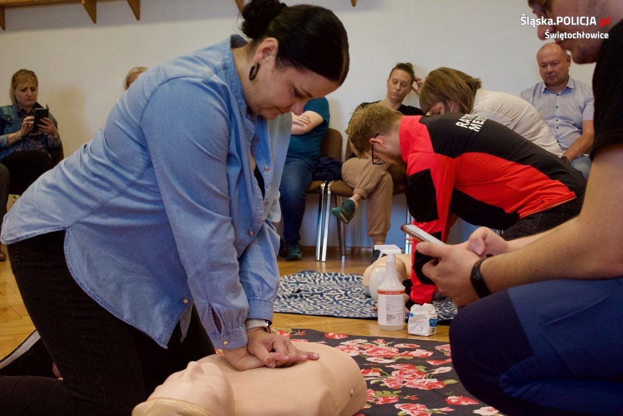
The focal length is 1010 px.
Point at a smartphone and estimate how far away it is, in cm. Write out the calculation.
Pixel: (419, 234)
Edge pixels: (401, 226), (443, 243)
Size in the image = √((443 − 401)² + (243 − 226)²) = 45 px
Physical size ≈ 8.4 cm
Distance from the camera = focal length × physical size / size in the image = 1010 × 8.4 / 45 = 188.5 cm
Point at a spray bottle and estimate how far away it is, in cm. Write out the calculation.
Pixel: (390, 293)
Edge pixels: (389, 244), (392, 330)
Size in the image = √((392 − 389)² + (330 − 244)²) = 86 px
Physical size ≈ 23.4 cm
Distance from the camera = focal length × physical size / size in the image = 1010 × 23.4 / 86 = 274.8 cm
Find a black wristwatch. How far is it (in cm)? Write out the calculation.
Pixel: (479, 279)
Edge pixels: (477, 260), (481, 297)
Size in the image = √((481 − 477)² + (297 − 260)²) = 37 px
Physical size ≈ 6.5 cm
Distance from the camera = focal length × physical size / size in the image = 1010 × 6.5 / 37 = 177.4 cm
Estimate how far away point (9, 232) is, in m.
1.922
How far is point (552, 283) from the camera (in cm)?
166.7
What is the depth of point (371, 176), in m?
4.139
